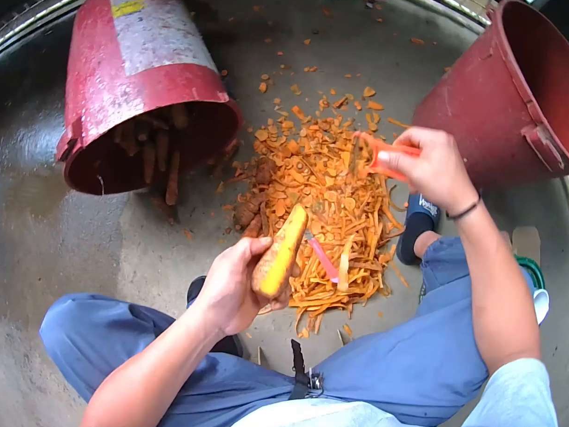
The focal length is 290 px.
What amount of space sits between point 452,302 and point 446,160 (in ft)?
0.793

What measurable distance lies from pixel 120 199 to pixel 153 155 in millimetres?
182

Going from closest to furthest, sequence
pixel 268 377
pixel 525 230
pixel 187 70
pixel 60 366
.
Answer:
pixel 60 366, pixel 268 377, pixel 187 70, pixel 525 230

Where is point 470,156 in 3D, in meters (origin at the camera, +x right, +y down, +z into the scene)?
(0.459, -0.139, 0.587)

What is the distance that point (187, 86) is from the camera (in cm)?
47.8

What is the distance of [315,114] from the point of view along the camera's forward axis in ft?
2.745

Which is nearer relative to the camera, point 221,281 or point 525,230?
point 221,281

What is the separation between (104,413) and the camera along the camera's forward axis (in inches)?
8.81

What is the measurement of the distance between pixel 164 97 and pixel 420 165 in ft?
1.424

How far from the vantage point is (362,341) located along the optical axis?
451 mm

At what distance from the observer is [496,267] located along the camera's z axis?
0.266 meters

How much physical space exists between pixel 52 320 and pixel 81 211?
2.096 ft

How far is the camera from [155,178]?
2.507ft

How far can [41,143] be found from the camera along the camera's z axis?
2.550 ft

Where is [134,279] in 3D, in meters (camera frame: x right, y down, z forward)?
(-0.460, 0.205, 0.780)

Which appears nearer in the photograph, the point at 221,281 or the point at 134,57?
the point at 221,281

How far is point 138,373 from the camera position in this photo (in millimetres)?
254

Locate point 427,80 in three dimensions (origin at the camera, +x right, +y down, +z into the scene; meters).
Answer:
(0.532, -0.491, 0.885)

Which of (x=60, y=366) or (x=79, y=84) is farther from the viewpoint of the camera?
(x=79, y=84)

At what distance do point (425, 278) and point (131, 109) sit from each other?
0.670m

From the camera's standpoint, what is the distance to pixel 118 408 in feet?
0.753

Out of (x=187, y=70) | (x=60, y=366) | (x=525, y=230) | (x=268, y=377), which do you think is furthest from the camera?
(x=525, y=230)

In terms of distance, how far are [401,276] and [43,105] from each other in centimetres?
155.8
